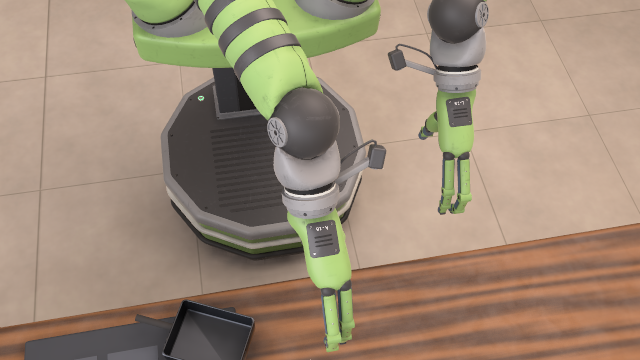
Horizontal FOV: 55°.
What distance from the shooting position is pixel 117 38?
242.2 cm

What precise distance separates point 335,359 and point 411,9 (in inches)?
73.29

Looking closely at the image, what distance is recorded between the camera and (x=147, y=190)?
2.08 meters

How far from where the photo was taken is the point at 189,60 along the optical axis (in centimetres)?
129.0

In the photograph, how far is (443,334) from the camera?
43.10 inches

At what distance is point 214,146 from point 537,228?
110.4 cm

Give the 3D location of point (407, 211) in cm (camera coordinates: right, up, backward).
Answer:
(29.6, -10.7, -207.6)

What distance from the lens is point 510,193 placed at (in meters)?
2.13

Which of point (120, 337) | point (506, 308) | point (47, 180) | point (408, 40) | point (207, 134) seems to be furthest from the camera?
point (408, 40)

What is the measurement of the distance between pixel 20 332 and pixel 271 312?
43.6cm

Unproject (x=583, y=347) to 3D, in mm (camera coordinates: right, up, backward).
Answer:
(470, -299, -1093)

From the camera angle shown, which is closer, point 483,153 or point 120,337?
point 120,337

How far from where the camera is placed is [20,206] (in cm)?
202.5

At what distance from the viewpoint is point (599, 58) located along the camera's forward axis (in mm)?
2475

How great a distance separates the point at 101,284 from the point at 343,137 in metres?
0.88

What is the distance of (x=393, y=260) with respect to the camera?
1.98m

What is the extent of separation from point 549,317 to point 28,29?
2215 millimetres

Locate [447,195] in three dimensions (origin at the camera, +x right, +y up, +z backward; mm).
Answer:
(186, -23, -892)

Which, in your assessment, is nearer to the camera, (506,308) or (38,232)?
(506,308)

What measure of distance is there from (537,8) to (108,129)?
1.82 meters

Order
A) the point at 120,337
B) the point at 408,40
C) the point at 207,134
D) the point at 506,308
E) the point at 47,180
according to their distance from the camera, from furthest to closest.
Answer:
1. the point at 408,40
2. the point at 47,180
3. the point at 207,134
4. the point at 506,308
5. the point at 120,337

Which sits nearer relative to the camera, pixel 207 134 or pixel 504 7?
pixel 207 134

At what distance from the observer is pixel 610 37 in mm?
2539
